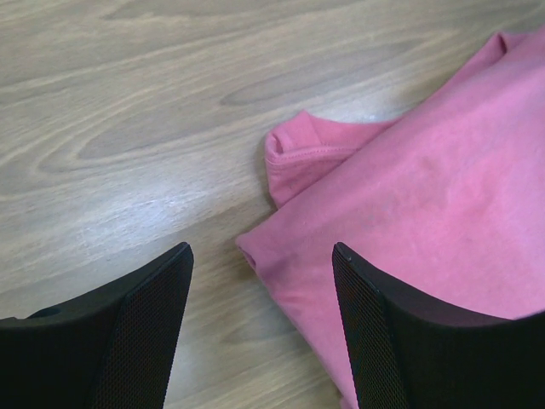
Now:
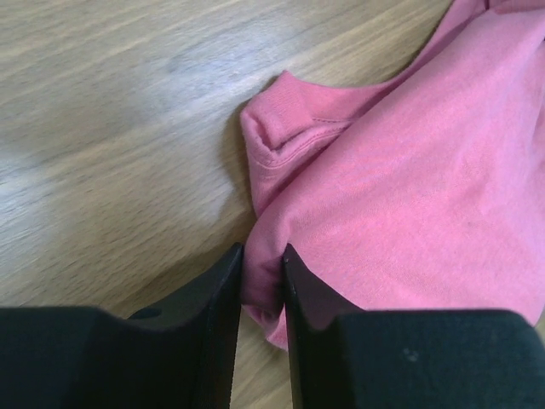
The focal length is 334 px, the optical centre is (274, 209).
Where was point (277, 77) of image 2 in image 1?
[298, 113]
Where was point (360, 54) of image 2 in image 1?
[367, 99]
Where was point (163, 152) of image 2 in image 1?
[210, 149]
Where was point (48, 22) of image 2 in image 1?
[164, 77]
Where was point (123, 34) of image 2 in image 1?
[200, 82]
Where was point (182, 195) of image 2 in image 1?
[218, 177]
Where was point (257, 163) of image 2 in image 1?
[267, 162]
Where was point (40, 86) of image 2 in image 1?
[154, 107]
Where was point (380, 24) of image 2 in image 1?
[388, 78]
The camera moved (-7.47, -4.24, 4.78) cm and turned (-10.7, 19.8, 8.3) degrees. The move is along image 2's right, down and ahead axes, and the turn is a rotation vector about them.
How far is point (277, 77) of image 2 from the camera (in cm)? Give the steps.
Match in image 1: (298, 113)
Lens distortion: small
Without the rotation = (298, 113) rotated by (10.7, -19.8, -8.3) degrees = (156, 40)
Shift in x = 156 − 277 = -121 px
Pixels from centre = 156 − 274 = -118 px
Depth = (focal length × move right − pixels from centre × move ahead) ÷ shift = (334 × (-7.47) − (-118) × 4.78) ÷ (-121) = (-2494.98 − (-564.04)) ÷ (-121) = -1930.94 ÷ (-121) = 16.0 cm
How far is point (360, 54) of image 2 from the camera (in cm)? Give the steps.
Match in image 1: (367, 99)
Lens distortion: small
Without the rotation = (367, 99) rotated by (10.7, -19.8, -8.3) degrees = (230, 24)
Shift in x = 230 − 360 = -130 px
Pixels from centre = 230 − 274 = -44 px
Depth = (focal length × move right − pixels from centre × move ahead) ÷ shift = (334 × (-7.47) − (-44) × 4.78) ÷ (-130) = (-2494.98 − (-210.32)) ÷ (-130) = -2284.66 ÷ (-130) = 17.6 cm
